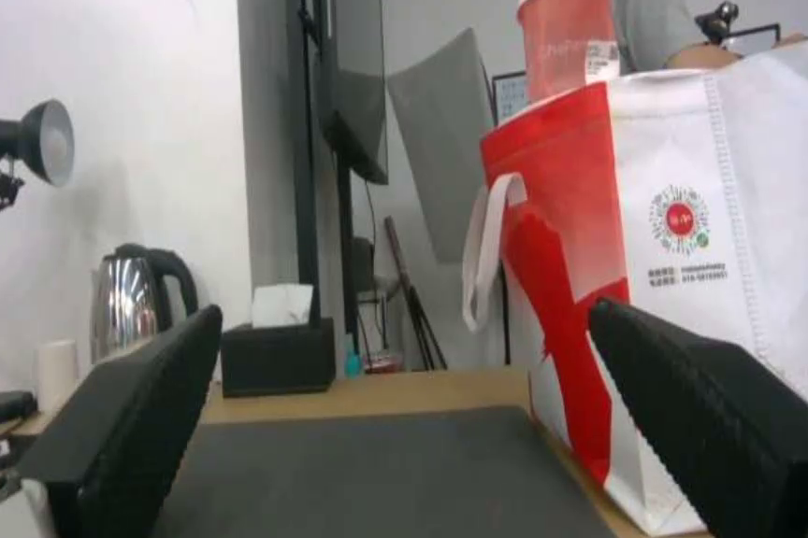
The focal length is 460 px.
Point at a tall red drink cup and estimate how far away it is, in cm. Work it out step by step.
Position in the image: (568, 23)
Endpoints: (517, 19), (611, 11)
Apparent size = sqrt((611 - 517)^2 + (19 - 11)^2) = 94 px
Actual size ≈ 8.5 cm
Depth = focal length * actual size / apparent size = 460 * 8.5 / 94 = 41.6 cm
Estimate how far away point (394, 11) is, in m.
3.024
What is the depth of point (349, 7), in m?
1.019
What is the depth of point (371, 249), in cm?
216.8
